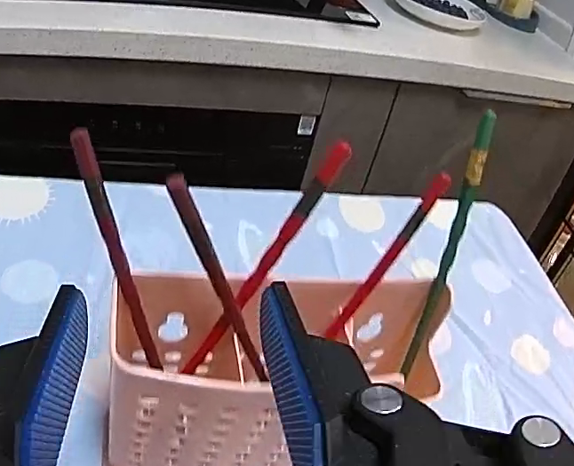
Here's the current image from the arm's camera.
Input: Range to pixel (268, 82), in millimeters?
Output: 776
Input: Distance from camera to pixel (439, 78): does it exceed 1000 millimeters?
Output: no
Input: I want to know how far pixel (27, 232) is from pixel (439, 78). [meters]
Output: 0.663
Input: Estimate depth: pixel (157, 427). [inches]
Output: 10.3
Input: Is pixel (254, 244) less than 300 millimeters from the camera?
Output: no
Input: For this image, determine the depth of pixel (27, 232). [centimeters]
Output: 43.6
